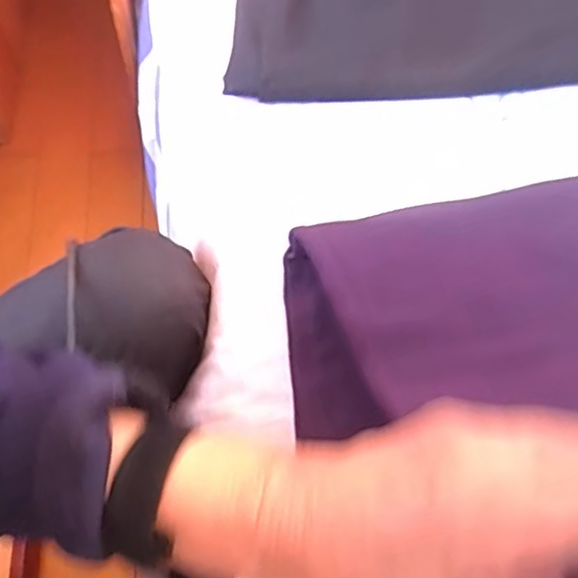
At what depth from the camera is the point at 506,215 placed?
38.0cm

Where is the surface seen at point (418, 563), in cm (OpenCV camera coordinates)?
(4.1, 8.8, 20.4)

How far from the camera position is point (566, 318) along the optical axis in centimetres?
34.0

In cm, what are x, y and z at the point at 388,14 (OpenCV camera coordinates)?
(7.6, -21.6, 50.4)

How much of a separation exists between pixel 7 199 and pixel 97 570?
613mm

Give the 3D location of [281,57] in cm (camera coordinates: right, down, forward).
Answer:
(-0.7, -18.0, 49.0)

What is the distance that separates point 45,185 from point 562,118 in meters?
0.77

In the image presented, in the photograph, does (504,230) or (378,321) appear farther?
(504,230)

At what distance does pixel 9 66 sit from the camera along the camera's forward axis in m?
1.04

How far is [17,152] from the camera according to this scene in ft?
3.35

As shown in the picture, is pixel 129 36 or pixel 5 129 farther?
pixel 5 129

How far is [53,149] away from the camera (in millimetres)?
1019

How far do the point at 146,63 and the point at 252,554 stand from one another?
2.520ft

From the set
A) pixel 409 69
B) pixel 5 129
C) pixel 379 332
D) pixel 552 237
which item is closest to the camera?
pixel 379 332

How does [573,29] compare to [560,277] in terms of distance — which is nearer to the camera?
[560,277]

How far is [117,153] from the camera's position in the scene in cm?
101.8

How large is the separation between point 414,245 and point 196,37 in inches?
23.26

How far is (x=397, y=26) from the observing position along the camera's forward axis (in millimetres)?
501

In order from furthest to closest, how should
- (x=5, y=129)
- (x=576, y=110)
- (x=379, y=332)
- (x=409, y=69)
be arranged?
1. (x=5, y=129)
2. (x=576, y=110)
3. (x=409, y=69)
4. (x=379, y=332)

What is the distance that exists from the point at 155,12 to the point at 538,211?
0.63 metres

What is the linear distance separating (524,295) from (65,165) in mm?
860

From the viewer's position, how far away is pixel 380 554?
209mm

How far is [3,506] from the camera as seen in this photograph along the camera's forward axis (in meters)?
0.24
